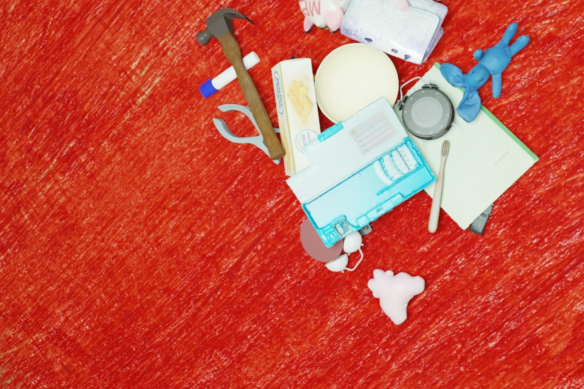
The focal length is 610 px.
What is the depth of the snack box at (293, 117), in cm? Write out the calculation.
Edge pixels: (290, 59), (305, 167)
Physical span: about 19.9 cm
Span in pixels = sqrt((305 - 290)^2 + (167 - 59)^2) = 109 px
Distance = focal length * physical span / span in pixels = 610 * 19.9 / 109 = 111.4 cm
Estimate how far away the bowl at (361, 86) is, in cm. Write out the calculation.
Edge pixels: (314, 83), (399, 83)
Physical span: about 15.3 cm
Span in pixels = 399 - 314 = 85 px
Distance = focal length * physical span / span in pixels = 610 * 15.3 / 85 = 109.8 cm
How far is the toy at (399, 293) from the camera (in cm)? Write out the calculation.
Edge pixels: (422, 277), (394, 323)
Physical span: about 9.8 cm
Span in pixels = sqrt((422 - 394)^2 + (323 - 277)^2) = 54 px
Distance = focal length * physical span / span in pixels = 610 * 9.8 / 54 = 110.7 cm
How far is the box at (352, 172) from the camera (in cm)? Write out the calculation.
Edge pixels: (301, 206), (411, 138)
Physical span: about 22.6 cm
Span in pixels = sqrt((411 - 301)^2 + (206 - 138)^2) = 129 px
Distance = focal length * physical span / span in pixels = 610 * 22.6 / 129 = 106.9 cm
